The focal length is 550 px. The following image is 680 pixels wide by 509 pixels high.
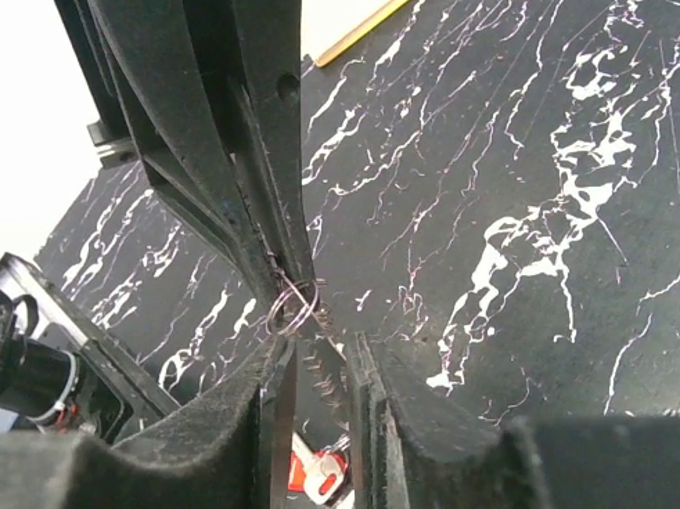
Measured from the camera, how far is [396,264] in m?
0.358

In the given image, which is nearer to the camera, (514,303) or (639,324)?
(639,324)

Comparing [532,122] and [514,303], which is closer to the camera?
[514,303]

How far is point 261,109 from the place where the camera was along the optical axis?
0.558ft

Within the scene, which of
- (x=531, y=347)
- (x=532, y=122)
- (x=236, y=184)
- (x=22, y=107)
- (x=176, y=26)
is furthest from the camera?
(x=22, y=107)

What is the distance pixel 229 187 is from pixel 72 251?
534 mm

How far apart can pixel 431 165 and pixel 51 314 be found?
0.439 metres

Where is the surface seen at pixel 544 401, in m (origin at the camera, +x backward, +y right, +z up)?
(-0.265, 0.100, -0.072)

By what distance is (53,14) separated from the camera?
2.160 feet

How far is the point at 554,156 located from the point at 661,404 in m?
0.160

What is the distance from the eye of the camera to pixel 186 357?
42.4cm

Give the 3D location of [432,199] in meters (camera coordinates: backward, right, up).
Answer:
(-0.371, 0.063, 0.037)

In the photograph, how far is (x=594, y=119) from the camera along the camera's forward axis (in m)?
0.333

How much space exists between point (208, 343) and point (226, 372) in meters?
0.036

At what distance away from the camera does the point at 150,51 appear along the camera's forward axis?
145 millimetres

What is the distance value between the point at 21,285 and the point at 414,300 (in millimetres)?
546

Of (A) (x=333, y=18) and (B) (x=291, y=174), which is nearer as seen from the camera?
(B) (x=291, y=174)

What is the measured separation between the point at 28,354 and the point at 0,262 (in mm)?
346

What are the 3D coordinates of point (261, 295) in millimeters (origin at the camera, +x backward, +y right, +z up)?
(-195, -28, -15)

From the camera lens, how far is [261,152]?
176 millimetres

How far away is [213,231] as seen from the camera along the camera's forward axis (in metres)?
0.209

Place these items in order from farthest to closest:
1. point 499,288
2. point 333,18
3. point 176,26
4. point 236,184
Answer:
point 333,18, point 499,288, point 236,184, point 176,26

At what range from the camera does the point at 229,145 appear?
18.7cm
